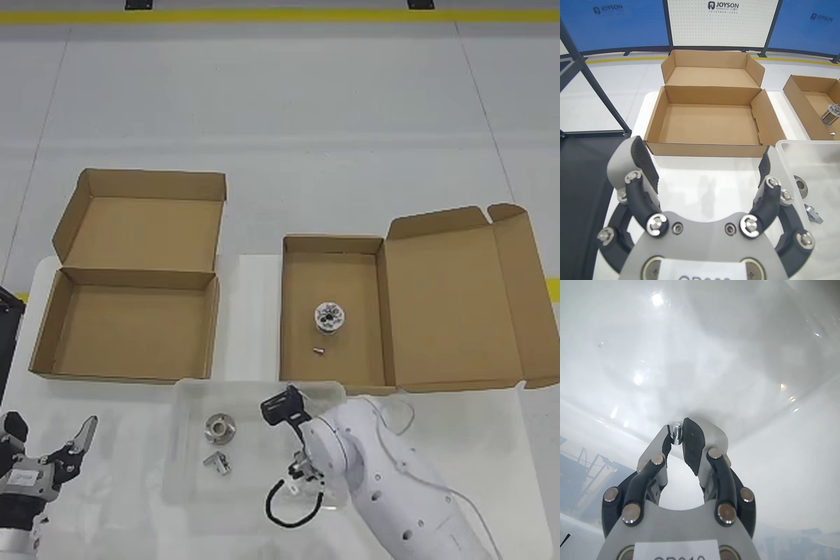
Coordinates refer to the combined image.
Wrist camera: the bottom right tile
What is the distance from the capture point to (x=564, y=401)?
12.7 centimetres

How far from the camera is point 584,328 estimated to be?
79 millimetres

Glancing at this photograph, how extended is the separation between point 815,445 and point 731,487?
148 millimetres

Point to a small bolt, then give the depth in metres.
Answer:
(676, 436), 0.121 metres

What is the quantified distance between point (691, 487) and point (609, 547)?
0.202 m

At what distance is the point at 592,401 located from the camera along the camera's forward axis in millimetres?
122

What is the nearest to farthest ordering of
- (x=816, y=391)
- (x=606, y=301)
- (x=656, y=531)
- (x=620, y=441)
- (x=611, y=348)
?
1. (x=656, y=531)
2. (x=606, y=301)
3. (x=611, y=348)
4. (x=816, y=391)
5. (x=620, y=441)

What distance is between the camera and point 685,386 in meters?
0.114

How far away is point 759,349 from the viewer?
0.323 feet

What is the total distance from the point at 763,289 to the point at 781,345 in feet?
0.131

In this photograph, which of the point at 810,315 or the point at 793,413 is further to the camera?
the point at 793,413

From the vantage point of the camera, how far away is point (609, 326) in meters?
0.081

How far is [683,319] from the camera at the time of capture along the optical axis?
0.277 ft

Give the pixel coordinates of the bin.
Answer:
(717,346)

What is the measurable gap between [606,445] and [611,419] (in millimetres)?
59

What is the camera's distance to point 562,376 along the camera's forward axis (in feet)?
0.339

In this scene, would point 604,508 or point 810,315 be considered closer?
point 604,508

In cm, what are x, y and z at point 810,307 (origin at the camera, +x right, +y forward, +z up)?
(7.3, 8.0, 7.4)

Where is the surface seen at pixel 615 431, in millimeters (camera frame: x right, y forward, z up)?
(-110, 153, -17)
